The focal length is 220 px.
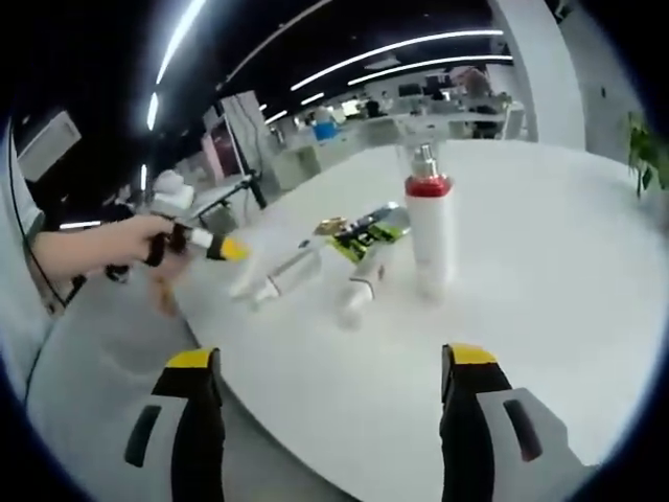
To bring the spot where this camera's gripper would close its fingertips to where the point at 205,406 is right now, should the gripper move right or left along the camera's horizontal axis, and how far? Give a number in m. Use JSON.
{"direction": "left", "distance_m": 0.059}

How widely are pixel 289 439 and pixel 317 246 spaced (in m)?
0.32

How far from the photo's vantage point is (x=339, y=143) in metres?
2.68

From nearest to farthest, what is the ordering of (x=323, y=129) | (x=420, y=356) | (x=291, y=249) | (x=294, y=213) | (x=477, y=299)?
(x=420, y=356), (x=477, y=299), (x=291, y=249), (x=294, y=213), (x=323, y=129)

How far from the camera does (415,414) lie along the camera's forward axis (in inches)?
5.24

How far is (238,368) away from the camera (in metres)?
0.23

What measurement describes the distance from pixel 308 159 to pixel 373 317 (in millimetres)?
3396

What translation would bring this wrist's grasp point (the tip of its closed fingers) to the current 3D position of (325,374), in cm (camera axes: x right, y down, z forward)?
(-1.6, 6.4, 6.7)

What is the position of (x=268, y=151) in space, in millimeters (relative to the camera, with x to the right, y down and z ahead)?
(-1221, -2004, 3930)

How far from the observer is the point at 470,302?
0.655ft

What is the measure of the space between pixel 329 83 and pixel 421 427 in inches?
221.88

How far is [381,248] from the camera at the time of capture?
0.947 ft

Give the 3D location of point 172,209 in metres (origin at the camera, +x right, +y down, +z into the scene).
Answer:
(-0.242, -0.067, 0.275)

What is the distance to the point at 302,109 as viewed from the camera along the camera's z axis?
440.8cm

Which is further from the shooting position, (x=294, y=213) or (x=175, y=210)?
(x=294, y=213)

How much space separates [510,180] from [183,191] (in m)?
0.68

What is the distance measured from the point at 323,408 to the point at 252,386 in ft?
0.29

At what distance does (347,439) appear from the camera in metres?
0.13

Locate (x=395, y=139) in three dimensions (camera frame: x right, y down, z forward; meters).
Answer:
(0.605, -1.048, 1.800)

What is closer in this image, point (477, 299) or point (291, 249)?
point (477, 299)

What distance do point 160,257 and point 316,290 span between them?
0.25 m

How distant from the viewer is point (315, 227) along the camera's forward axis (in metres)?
0.49

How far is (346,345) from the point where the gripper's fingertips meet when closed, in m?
0.10

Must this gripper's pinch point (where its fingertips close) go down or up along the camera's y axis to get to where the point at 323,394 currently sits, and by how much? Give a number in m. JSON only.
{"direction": "down", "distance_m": 0.077}

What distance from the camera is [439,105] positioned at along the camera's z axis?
293.4cm

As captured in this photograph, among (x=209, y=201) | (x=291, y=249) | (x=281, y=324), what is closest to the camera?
(x=281, y=324)

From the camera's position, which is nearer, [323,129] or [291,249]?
[291,249]
